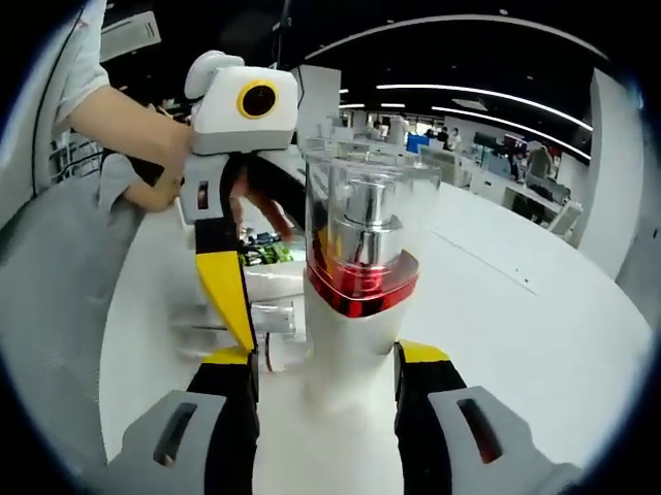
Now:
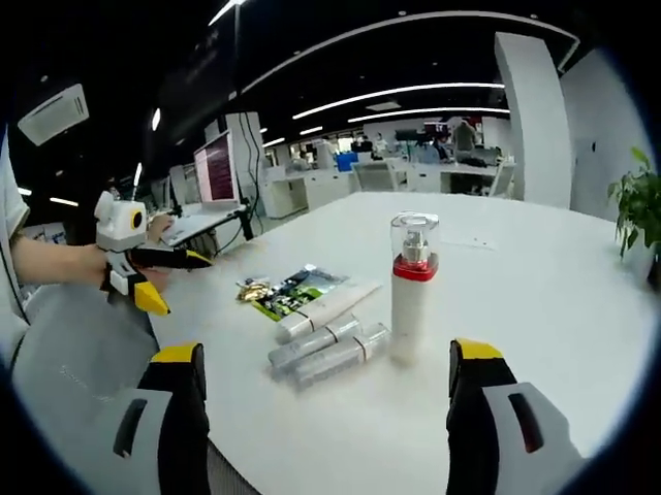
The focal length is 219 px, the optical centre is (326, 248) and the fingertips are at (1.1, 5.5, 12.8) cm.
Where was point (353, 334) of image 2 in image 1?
[270, 329]
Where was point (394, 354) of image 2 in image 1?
[307, 380]
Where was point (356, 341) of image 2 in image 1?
[266, 340]
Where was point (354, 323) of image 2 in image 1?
[282, 310]
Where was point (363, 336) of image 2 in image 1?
[281, 337]
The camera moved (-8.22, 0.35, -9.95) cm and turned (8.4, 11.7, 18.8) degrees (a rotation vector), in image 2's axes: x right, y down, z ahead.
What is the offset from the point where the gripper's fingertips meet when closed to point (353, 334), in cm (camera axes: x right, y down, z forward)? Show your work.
Same point in image 1: (270, 329)
Lens distortion: small
Without the rotation = (270, 329) rotated by (-8.4, -11.7, -18.8) degrees = (254, 399)
Shift in x = 254 - 353 = -99 px
Pixels from centre = 254 - 326 = -72 px
Depth = (focal length * move right - pixels from centre * move ahead) / shift = (219 * (-8.22) - (-72) * (-9.95)) / (-99) = (-1800.18 - 716.4) / (-99) = -2516.58 / (-99) = 25.4 cm
Right of the camera: about 3.4 cm
Down from the camera: about 10.6 cm
Offset = (right, down, depth) - fingertips = (3.4, 10.6, 25.4) - (1.1, 5.5, 12.8) = (2.3, 5.1, 12.6) cm
Between the fingers? no
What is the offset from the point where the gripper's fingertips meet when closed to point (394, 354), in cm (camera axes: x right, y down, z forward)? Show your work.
Same point in image 1: (307, 380)
Lens distortion: significant, but it mostly cancels in the depth
Without the rotation = (307, 380) rotated by (-8.4, -11.7, -18.8) degrees = (313, 438)
Shift in y = 438 - 354 = 84 px
Pixels from centre = 438 - 248 = 190 px
Depth = (focal length * move down - pixels from centre * move ahead) / shift = (219 * 0.35 - 190 * (-9.95)) / 84 = (76.65 - (-1890.5)) / 84 = 1967.15 / 84 = 23.4 cm
Right of the camera: about 8.2 cm
Down from the camera: about 12.7 cm
Offset = (right, down, depth) - fingertips = (8.2, 12.7, 23.4) - (1.1, 5.5, 12.8) = (7.1, 7.2, 10.6) cm
Between the fingers? no
